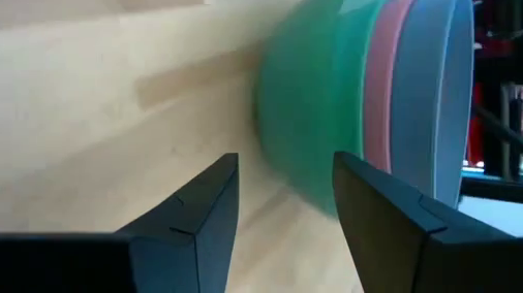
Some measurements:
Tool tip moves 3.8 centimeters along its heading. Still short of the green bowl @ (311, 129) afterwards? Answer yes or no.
Yes
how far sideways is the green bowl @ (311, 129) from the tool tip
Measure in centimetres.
Maybe 2.3 centimeters to the right.
